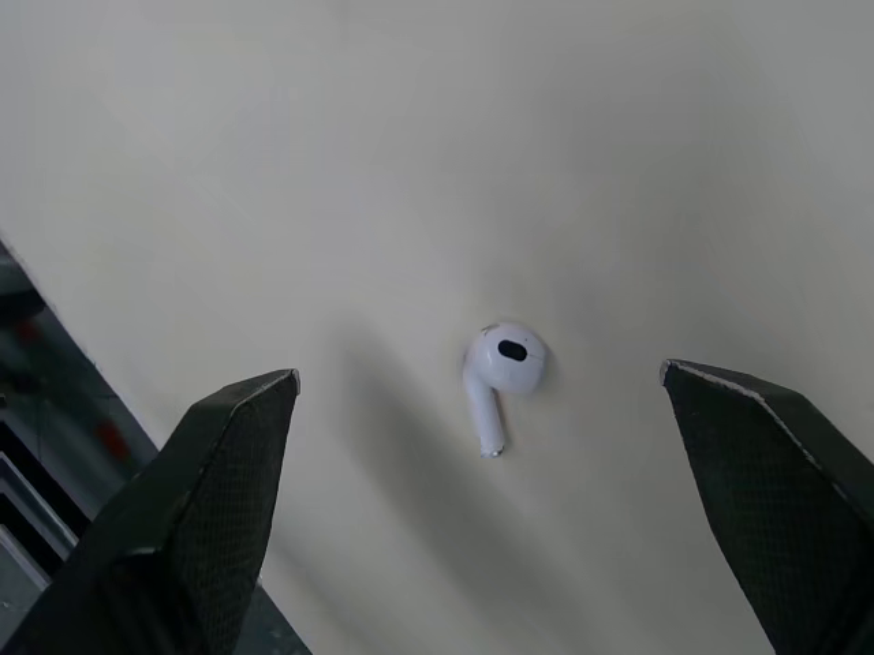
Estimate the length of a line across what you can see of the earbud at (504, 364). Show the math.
True size ≈ 2.6 cm
Edge pixels: (473, 423), (525, 327)
Size in the image = √((525 − 473)² + (423 − 327)²) = 109 px
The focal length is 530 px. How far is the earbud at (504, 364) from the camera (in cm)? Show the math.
Depth = focal length × true size ÷ size in the image = 530 × 2.6 ÷ 109 = 12.6 cm
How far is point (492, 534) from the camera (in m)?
0.134
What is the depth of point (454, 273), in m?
0.120
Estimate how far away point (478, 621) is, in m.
0.140
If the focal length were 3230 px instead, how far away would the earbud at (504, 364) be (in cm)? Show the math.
Depth = focal length × true size ÷ size in the image = 3230 × 2.6 ÷ 109 = 77.0 cm
